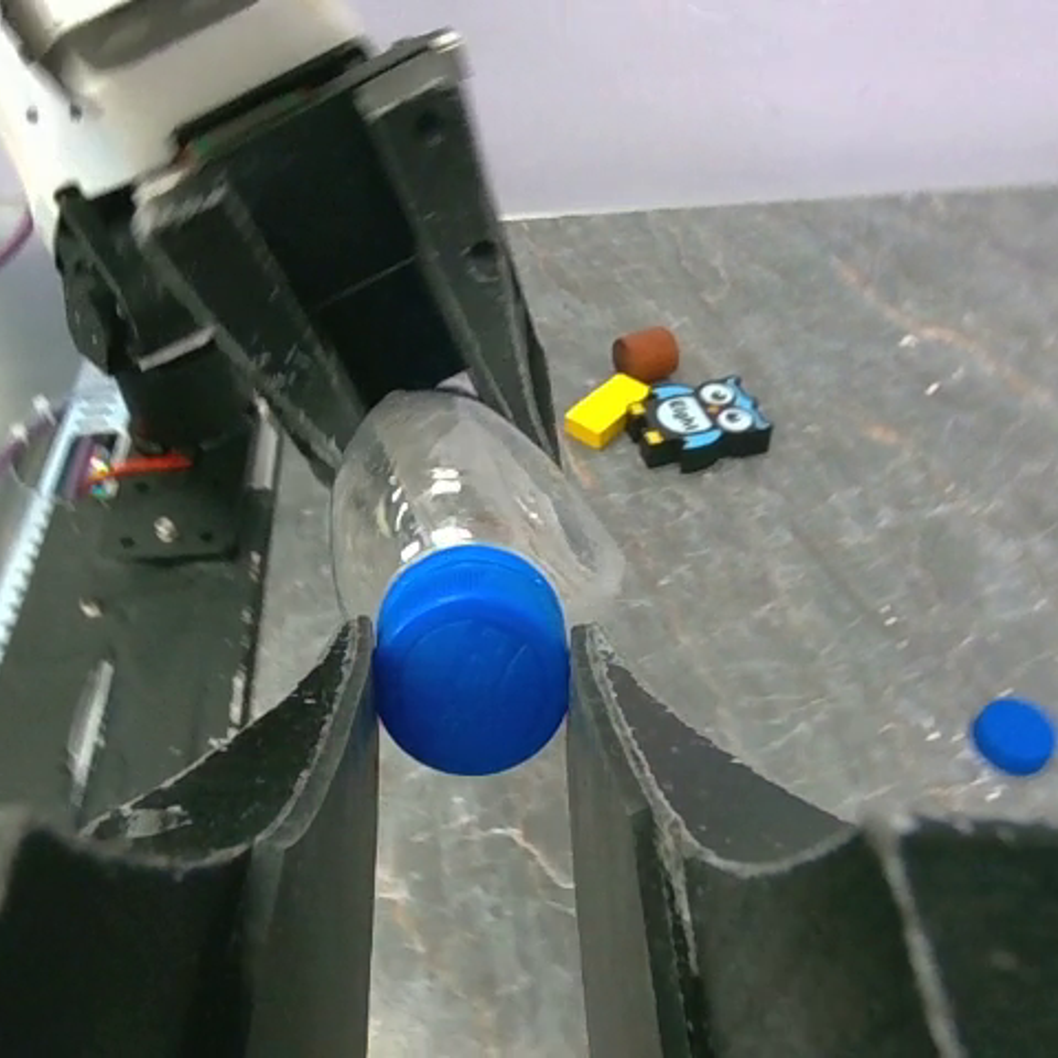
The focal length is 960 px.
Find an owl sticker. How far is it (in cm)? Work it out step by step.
Location: (697, 424)
Endpoints: (635, 439), (756, 406)
Size in the image = √((756 - 635)² + (439 - 406)²) = 125 px
Actual size ≈ 7.1 cm
Depth = focal length × actual size / size in the image = 960 × 7.1 / 125 = 54.5 cm
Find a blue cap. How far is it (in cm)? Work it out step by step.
Location: (470, 666)
Endpoints: (471, 545), (471, 774)
Size in the image = 774 - 545 = 229 px
Actual size ≈ 3.3 cm
Depth = focal length × actual size / size in the image = 960 × 3.3 / 229 = 13.8 cm
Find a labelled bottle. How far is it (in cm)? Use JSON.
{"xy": [477, 560], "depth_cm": 14.2}
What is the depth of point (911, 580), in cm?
45.2
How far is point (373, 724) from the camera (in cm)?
10.1
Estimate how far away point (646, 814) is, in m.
0.077
